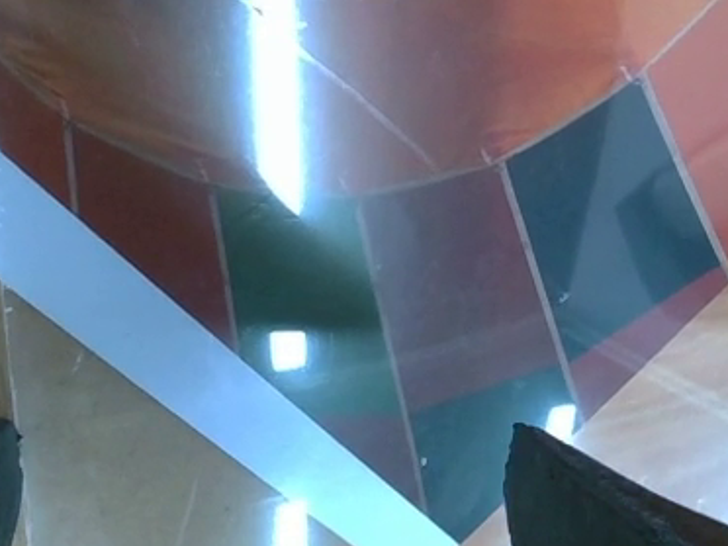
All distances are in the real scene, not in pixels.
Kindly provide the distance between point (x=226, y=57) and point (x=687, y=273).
12.2 cm.
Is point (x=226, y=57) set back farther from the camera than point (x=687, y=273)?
Nope.
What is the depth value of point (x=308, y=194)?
15.3 cm.
